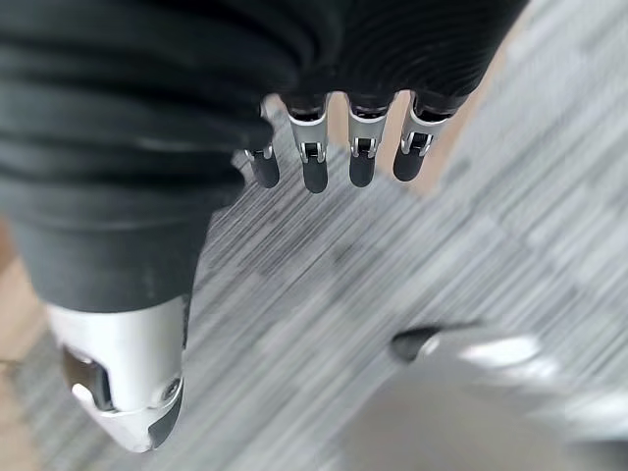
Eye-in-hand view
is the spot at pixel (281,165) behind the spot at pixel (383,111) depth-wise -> yes
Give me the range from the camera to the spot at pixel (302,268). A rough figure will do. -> 62 cm.
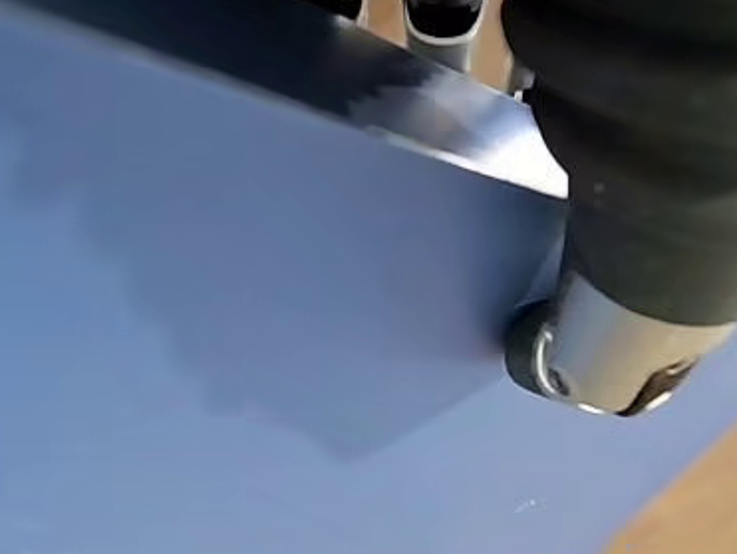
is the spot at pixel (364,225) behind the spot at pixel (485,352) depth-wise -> no
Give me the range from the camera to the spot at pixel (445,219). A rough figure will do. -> 8 cm.
